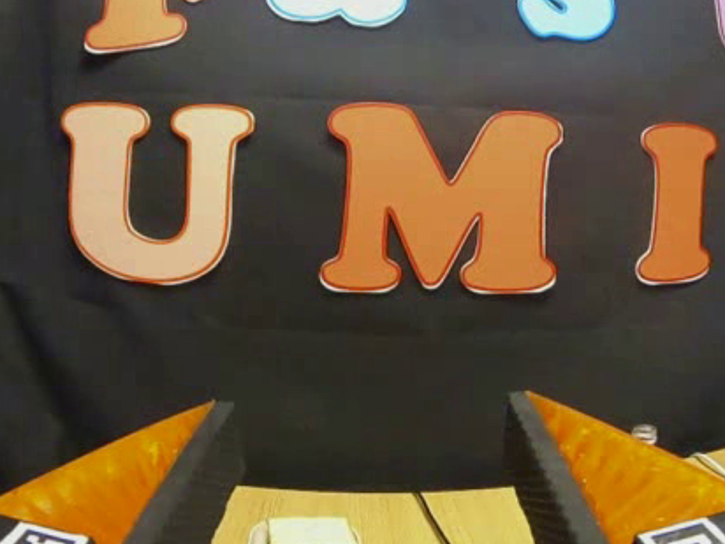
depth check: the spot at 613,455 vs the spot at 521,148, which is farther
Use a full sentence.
Comparing how far the spot at 613,455 and the spot at 521,148 are from the camera, the farther is the spot at 521,148.
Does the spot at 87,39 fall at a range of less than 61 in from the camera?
Yes
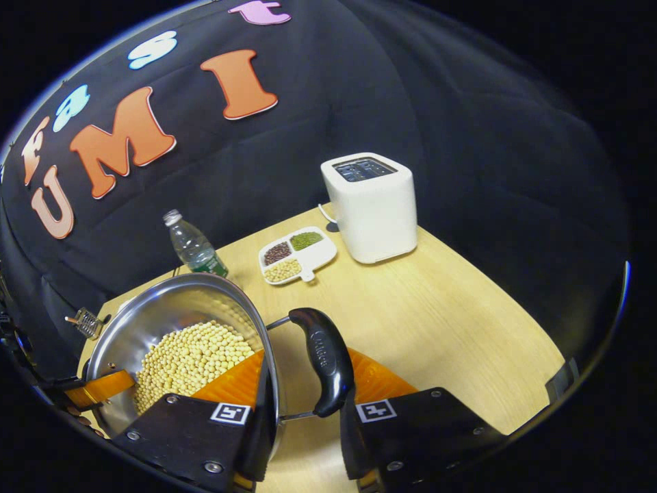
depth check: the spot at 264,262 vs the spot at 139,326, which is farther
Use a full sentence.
Comparing how far the spot at 264,262 and the spot at 139,326 are from the camera, the farther is the spot at 264,262.
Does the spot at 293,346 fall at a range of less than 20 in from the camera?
Yes
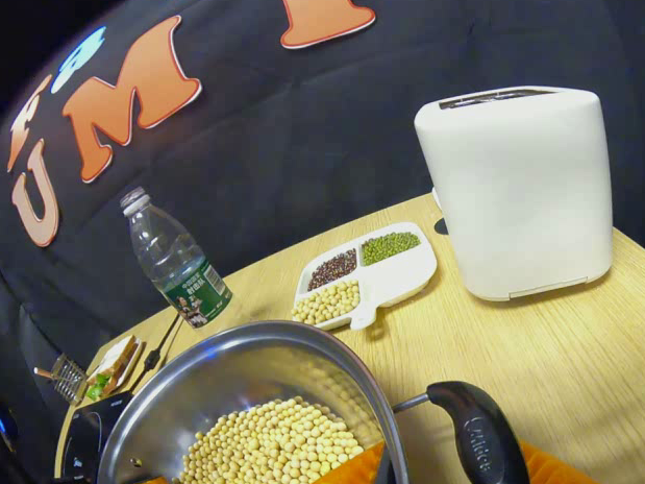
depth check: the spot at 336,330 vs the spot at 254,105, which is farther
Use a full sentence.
Comparing how far the spot at 336,330 and the spot at 254,105 are from the camera, the farther is the spot at 254,105.
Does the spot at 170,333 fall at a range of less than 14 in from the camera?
No
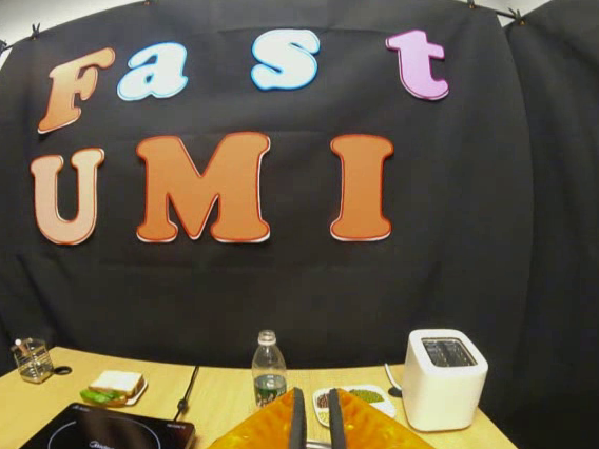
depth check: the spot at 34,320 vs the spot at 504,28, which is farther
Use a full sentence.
Comparing how far the spot at 34,320 and the spot at 504,28 are from the camera, the farther is the spot at 504,28.
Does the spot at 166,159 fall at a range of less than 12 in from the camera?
No
